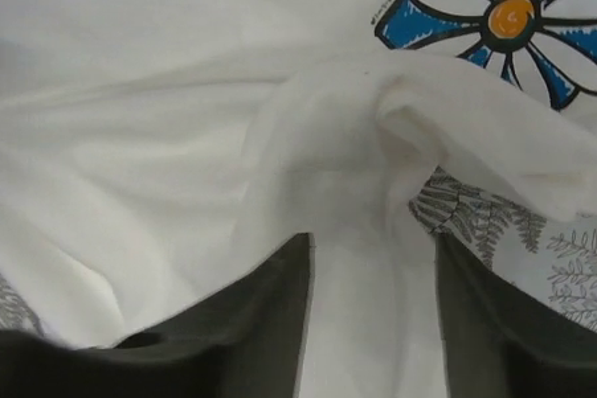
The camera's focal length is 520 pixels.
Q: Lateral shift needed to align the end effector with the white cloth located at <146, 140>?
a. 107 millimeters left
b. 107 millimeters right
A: a.
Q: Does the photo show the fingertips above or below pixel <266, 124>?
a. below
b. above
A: a.
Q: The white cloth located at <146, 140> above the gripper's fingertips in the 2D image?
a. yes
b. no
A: a.
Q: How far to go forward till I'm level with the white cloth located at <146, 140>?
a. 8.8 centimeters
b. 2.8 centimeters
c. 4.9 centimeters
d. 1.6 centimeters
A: a.
